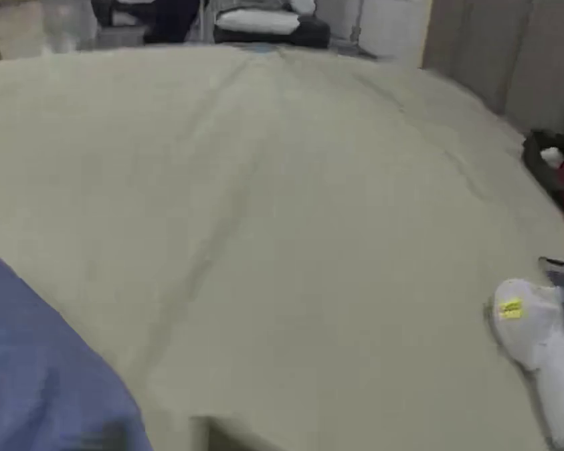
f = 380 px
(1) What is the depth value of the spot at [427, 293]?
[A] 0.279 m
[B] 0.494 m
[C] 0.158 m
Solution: A
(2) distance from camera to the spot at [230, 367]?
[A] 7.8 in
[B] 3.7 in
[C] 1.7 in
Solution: A
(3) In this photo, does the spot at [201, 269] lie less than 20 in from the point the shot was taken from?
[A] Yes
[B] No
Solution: A
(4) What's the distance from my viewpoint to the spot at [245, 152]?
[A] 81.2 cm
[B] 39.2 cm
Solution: B
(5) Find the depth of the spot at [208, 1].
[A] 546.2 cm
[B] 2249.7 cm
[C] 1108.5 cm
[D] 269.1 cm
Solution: D
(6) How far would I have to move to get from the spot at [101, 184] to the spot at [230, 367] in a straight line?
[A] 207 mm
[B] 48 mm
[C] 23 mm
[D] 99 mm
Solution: A
